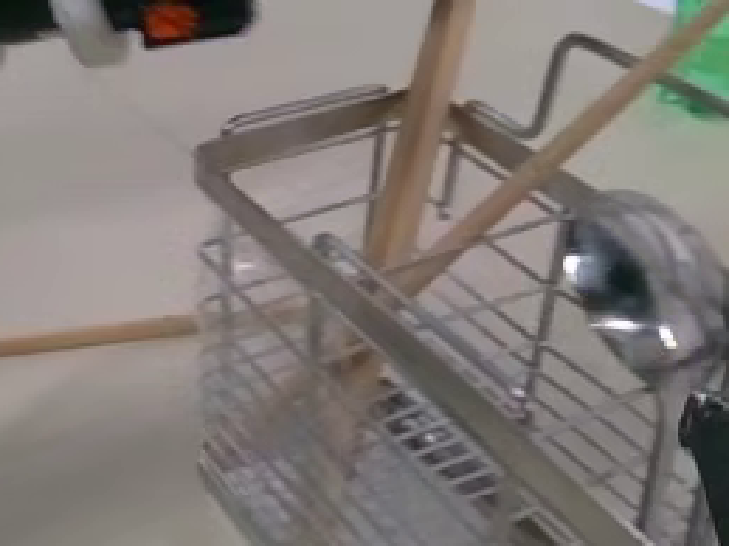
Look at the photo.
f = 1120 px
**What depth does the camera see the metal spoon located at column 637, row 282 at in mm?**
Close to 250 millimetres.

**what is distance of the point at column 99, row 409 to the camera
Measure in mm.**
413 millimetres from the camera.

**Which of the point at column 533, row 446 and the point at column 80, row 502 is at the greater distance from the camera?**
The point at column 80, row 502, it's more distant.

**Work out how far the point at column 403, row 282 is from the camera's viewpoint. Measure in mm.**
Its depth is about 306 millimetres.

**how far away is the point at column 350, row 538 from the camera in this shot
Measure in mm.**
Around 335 millimetres.

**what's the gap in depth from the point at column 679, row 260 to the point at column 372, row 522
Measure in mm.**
Approximately 69 millimetres.

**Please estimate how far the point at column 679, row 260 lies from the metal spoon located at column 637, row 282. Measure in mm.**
I get 10 millimetres.

